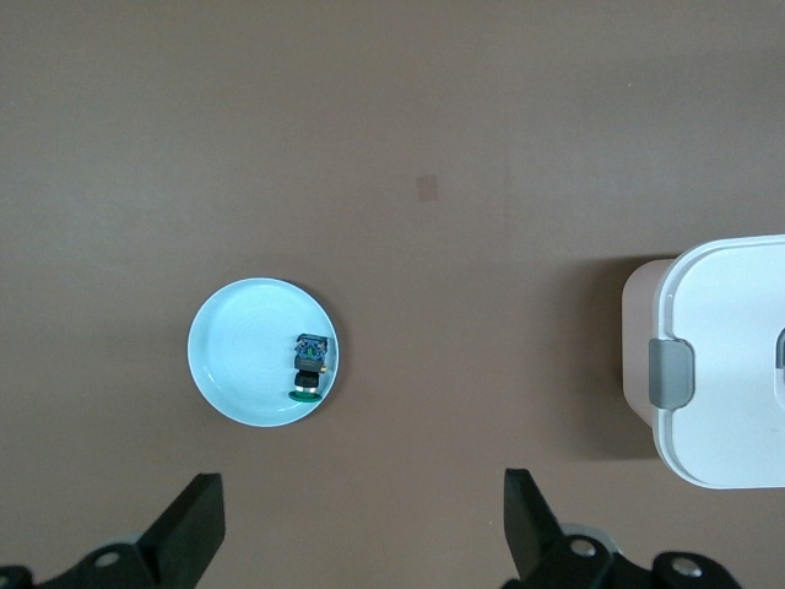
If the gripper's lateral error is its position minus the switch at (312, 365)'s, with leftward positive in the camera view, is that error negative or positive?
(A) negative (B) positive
A
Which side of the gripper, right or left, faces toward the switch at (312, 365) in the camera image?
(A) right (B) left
B
